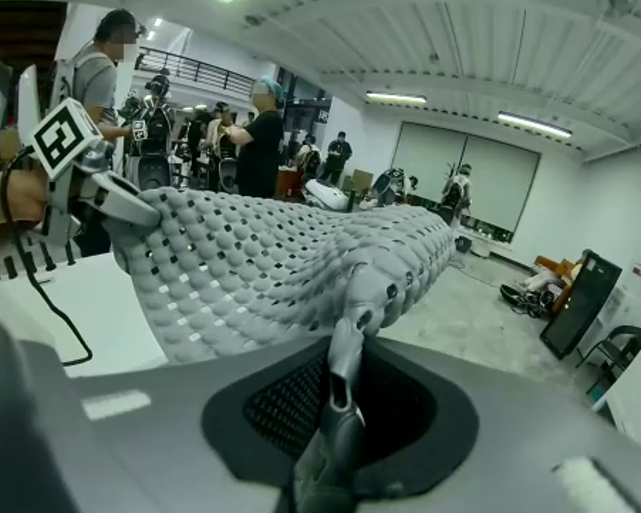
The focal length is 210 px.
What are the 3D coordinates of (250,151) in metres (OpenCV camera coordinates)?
(-0.540, -0.772, 1.459)

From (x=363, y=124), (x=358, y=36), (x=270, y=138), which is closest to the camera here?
(x=270, y=138)

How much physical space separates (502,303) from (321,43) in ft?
14.77

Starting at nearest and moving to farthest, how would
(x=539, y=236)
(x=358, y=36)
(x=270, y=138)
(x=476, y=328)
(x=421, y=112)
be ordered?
(x=270, y=138), (x=476, y=328), (x=358, y=36), (x=539, y=236), (x=421, y=112)

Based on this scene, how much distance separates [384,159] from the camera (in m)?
4.75

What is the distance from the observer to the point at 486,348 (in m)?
1.40

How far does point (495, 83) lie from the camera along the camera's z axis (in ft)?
5.78

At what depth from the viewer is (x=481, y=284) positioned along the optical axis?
250.4 centimetres

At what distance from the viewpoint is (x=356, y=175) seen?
536.2cm

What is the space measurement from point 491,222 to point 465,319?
3463mm

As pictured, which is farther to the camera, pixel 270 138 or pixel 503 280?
pixel 503 280

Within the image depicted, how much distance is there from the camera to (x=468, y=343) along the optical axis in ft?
4.81

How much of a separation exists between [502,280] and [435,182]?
270.7 centimetres

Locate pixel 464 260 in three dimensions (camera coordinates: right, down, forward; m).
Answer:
(2.550, 0.134, 3.311)

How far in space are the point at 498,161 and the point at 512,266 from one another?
2327 millimetres

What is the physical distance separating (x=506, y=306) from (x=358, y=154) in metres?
4.77

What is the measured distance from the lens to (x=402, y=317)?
1.71m

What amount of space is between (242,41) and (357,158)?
380.0cm

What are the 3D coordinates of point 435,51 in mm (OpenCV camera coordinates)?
(1409, -2597, 1724)

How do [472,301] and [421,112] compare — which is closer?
[472,301]

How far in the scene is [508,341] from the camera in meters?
1.47

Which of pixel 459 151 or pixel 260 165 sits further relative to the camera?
pixel 459 151

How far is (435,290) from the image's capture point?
2.21 m
